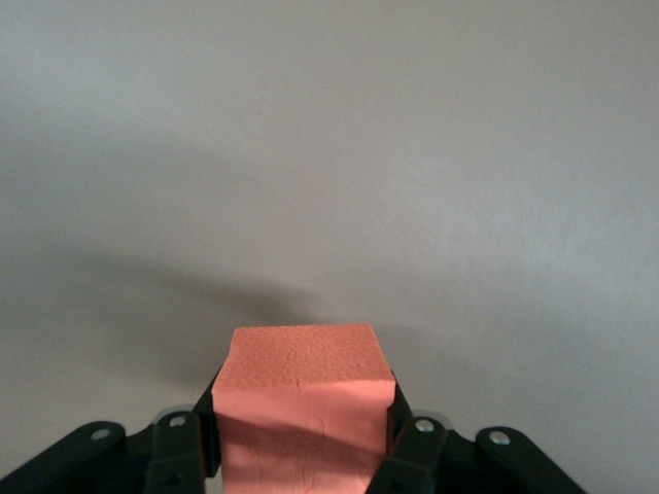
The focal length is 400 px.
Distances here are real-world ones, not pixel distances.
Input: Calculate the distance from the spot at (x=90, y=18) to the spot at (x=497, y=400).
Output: About 30.5 cm apart.
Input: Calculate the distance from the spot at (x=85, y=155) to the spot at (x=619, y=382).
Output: About 33.4 cm apart.
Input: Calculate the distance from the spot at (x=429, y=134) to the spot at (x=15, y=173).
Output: About 21.8 cm apart.
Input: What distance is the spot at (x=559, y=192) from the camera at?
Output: Somewhere near 22.5 cm.
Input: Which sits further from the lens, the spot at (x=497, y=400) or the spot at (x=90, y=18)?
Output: The spot at (x=497, y=400), it's more distant.
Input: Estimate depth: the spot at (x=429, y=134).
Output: Roughly 21.6 cm.
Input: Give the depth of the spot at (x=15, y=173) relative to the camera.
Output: Estimated at 20.5 cm.
